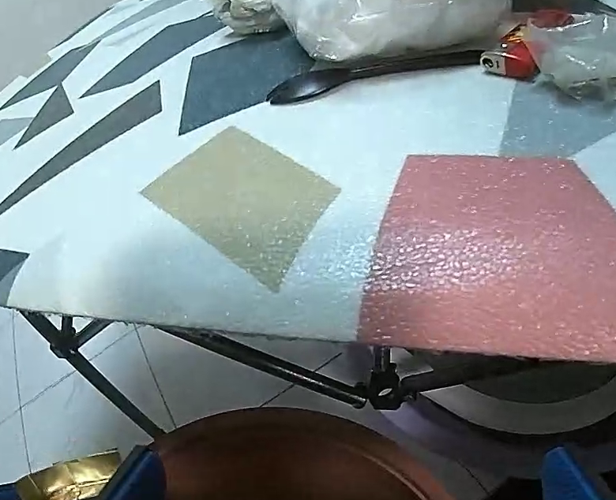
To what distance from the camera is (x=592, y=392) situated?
35.5cm

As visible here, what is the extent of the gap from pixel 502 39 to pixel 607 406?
1.057ft

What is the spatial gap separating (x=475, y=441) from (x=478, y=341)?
320mm

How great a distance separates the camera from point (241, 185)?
173mm

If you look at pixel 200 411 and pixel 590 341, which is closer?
pixel 590 341

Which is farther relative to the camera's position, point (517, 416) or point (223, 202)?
point (517, 416)

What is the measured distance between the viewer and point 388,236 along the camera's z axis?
0.136m

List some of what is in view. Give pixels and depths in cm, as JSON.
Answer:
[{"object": "purple basin", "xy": [593, 436], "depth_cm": 33.9}, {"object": "bench", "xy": [514, 255], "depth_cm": 12.0}]

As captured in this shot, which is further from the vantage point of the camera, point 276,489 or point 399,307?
point 276,489

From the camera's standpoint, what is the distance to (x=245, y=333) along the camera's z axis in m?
0.137

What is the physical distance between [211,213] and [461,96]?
0.107 m

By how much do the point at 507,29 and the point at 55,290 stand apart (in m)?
0.232

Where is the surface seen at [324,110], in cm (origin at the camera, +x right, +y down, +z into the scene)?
(0.6, -5.9, 19.8)

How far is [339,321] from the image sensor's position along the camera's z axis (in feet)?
0.419

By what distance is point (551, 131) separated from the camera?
15.2 cm

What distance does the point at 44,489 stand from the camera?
0.174 meters

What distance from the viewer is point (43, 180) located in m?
0.242

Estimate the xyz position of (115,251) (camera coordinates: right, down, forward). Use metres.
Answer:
(-0.071, -0.001, 0.170)
